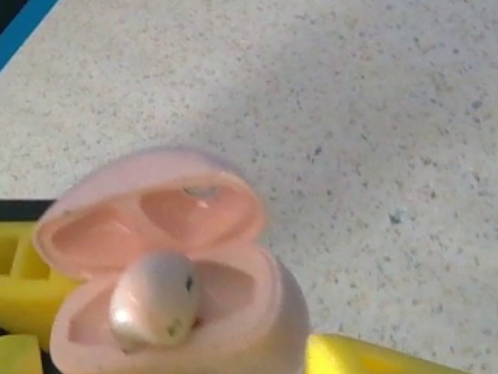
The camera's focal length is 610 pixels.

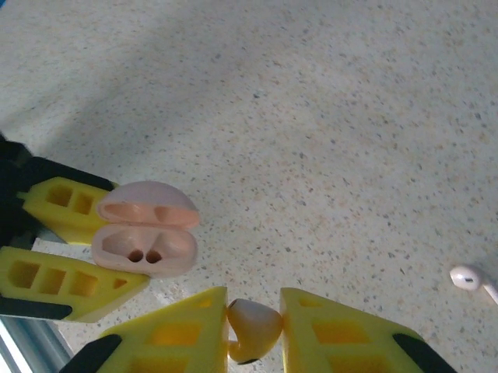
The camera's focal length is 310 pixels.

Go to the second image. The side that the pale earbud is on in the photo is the right.
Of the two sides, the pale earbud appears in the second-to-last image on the left.
